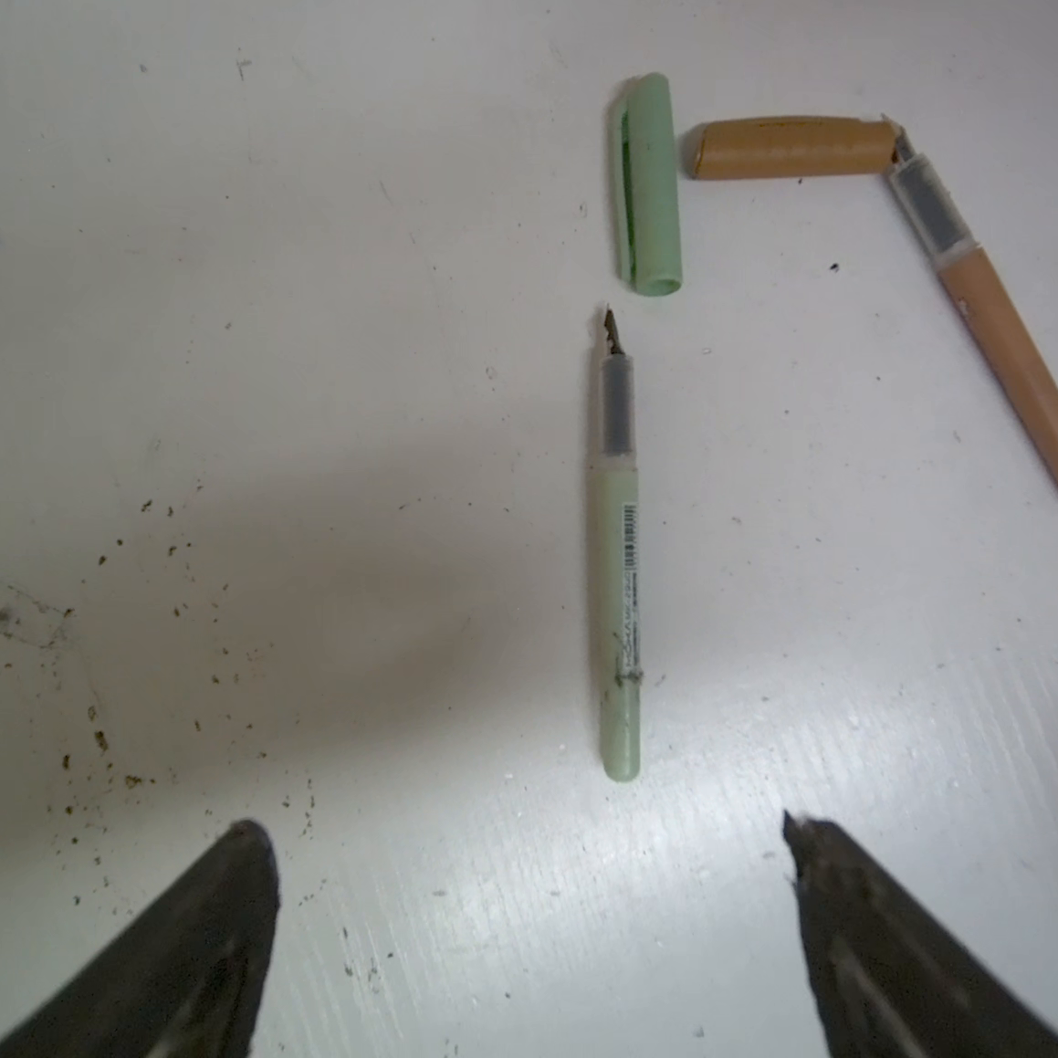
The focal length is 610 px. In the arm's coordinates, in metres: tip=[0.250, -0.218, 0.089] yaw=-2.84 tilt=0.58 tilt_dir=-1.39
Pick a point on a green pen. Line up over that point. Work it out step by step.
Green pen: pixel (615, 617)
Where the gripper would land: (512, 733)
Gap right in the picture ~ 0.029 m
Gap up in the picture ~ 0.031 m
Picture right, in the arm's axes = (cos(yaw), sin(yaw)) = (cos(-2.84), sin(-2.84)) = (-0.955, -0.297)
Picture up, in the arm's axes = (-sin(yaw), cos(yaw)) = (0.297, -0.955)
Move = gap right * picture right + gap up * picture up = 0.029 * (-0.955, -0.297) + 0.031 * (0.297, -0.955) = (-0.018, -0.038) m
Goal = tip + move = (0.250, -0.218) + (-0.018, -0.038) = (0.232, -0.256) m
Distance to move = sqrt((-0.018)**2 + (-0.038)**2) = 0.042 m
Lined up already (within 0.02 m)? 0.042 >= 0.02, so no
